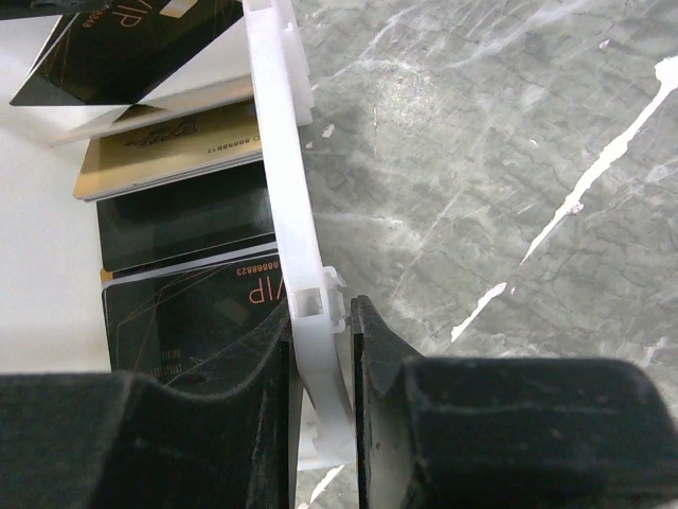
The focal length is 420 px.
### What is the distance between the camera and pixel x=16, y=402 (mm)? Digits only.
32

### Pixel x=16, y=402 from pixel x=463, y=158, distance (mm)? Digits only.
166

### Tell me the distance from the viewpoint to pixel x=644, y=206. In mm, please. Digits only.
150

